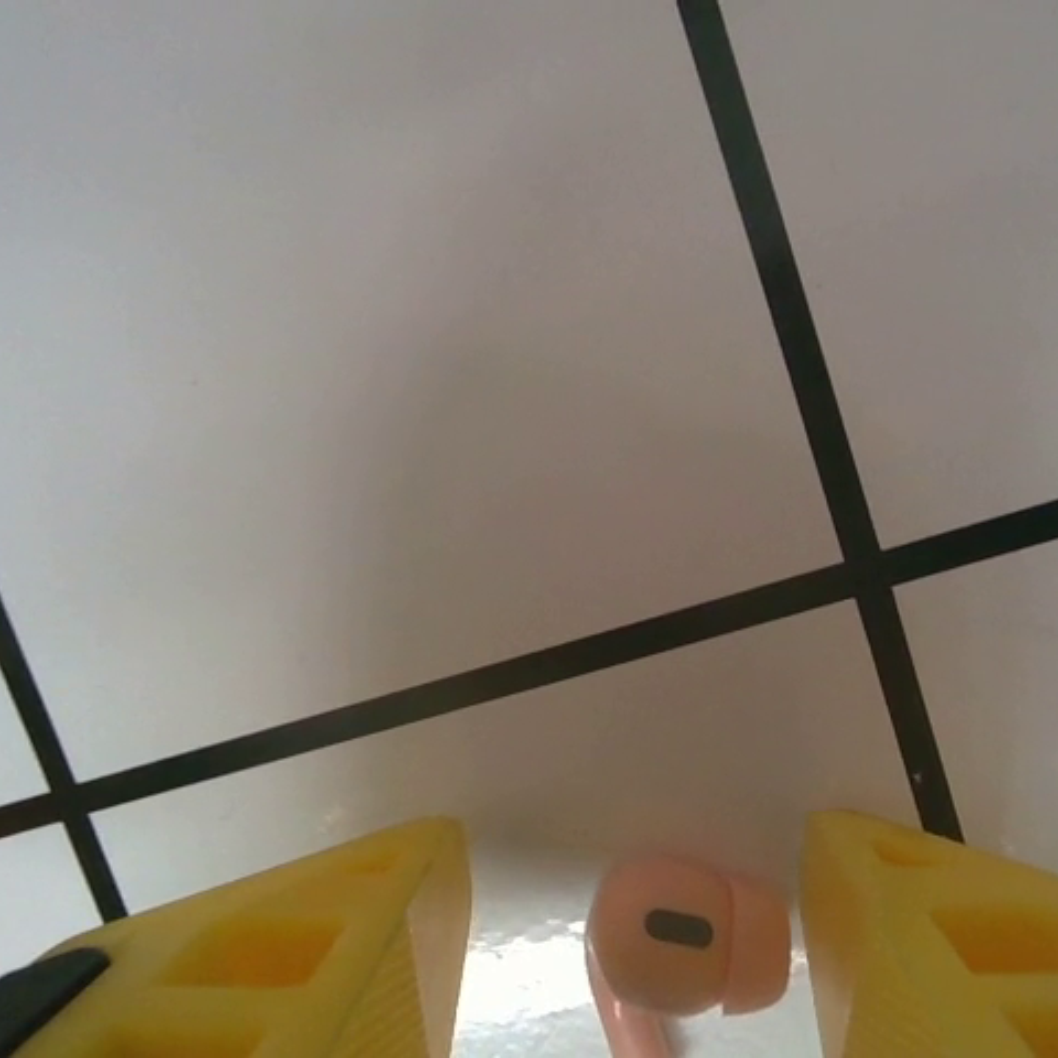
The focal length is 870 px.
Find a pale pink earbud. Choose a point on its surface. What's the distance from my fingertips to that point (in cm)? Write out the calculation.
Where the fingertips would meet: pixel (633, 859), depth ≈ 9.3 cm
Pale pink earbud: pixel (686, 937), depth ≈ 9.5 cm
Ahead = object depth - fingertip depth = 9.5 - 9.3 = 0.2 cm
Right of the fingertips ≈ 0.6 cm
Down from the fingertips ≈ 0.9 cm
Total distance = sqrt(ahead^2 + right^2 + down^2) = sqrt(0.2^2 + 0.6^2 + 0.9^2) = 1.1 cm
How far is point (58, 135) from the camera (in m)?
0.095
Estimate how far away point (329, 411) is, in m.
0.096
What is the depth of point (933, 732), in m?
0.094
